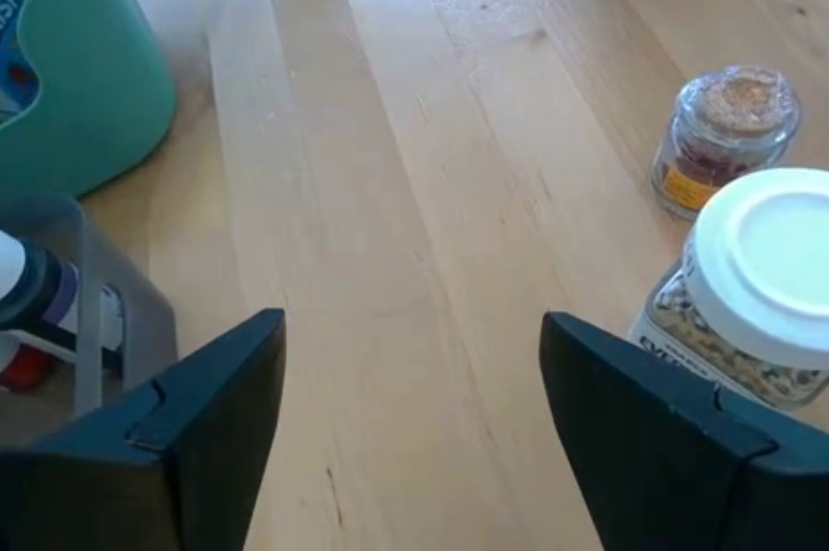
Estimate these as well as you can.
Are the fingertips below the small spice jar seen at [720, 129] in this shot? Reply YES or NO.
YES
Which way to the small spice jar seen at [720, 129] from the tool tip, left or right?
right
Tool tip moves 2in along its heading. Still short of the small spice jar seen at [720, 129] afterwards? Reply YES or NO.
YES
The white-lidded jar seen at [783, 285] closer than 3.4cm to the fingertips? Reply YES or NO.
NO
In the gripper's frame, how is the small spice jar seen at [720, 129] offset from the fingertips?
4.6in right / 0.8in up / 4.2in forward
